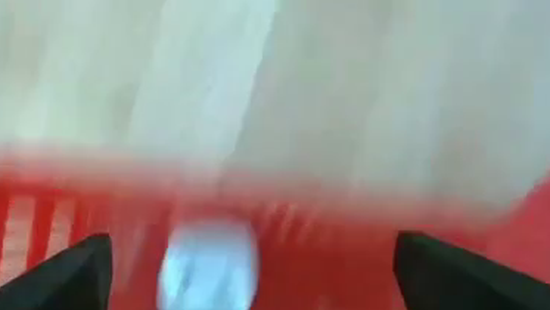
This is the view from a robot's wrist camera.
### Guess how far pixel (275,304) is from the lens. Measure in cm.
19.2

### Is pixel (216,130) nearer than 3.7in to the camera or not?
No.

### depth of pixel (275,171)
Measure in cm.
20.0

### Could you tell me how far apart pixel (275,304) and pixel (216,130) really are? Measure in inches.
3.0

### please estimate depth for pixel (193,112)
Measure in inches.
8.0

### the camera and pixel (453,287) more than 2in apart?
Yes.

